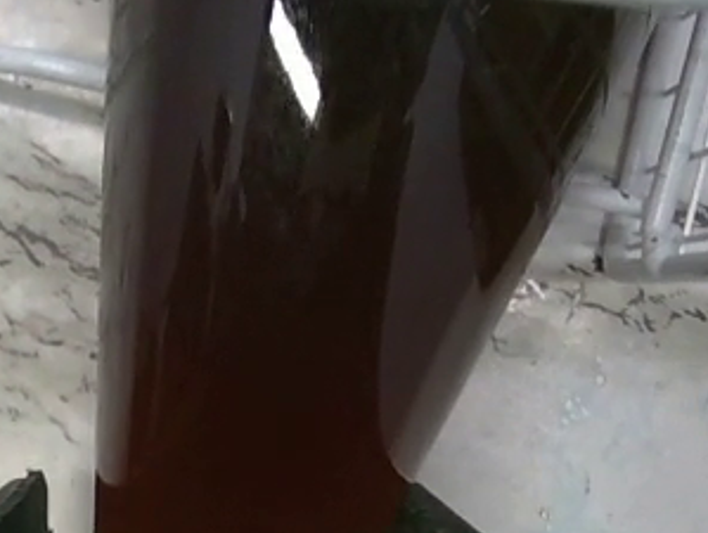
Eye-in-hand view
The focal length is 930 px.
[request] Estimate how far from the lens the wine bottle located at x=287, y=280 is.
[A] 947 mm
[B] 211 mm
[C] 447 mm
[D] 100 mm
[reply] D
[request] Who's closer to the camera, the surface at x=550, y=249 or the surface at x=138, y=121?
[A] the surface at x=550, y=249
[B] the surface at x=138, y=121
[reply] B
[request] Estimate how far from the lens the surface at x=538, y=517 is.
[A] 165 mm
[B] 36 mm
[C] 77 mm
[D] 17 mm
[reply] A
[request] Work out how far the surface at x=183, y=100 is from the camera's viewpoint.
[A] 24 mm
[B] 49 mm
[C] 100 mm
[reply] C
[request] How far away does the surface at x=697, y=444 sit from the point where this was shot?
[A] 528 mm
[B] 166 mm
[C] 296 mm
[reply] B
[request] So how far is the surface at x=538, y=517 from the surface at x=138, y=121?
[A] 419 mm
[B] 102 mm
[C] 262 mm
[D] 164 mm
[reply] B
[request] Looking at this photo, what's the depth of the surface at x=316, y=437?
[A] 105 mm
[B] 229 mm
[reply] A
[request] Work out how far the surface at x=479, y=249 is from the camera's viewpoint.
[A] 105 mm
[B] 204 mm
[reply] A
